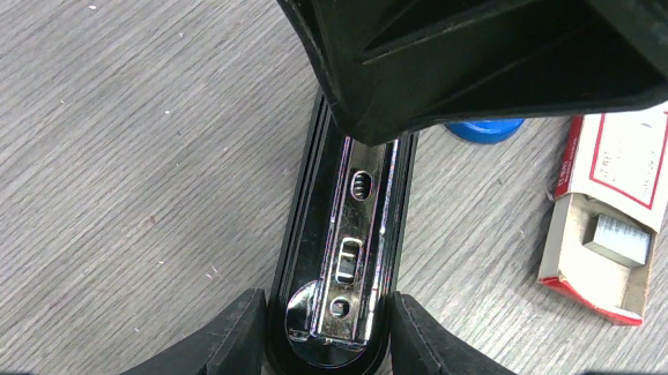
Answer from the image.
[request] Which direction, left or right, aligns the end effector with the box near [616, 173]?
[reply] Right.
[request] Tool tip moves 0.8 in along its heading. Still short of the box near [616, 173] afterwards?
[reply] Yes.
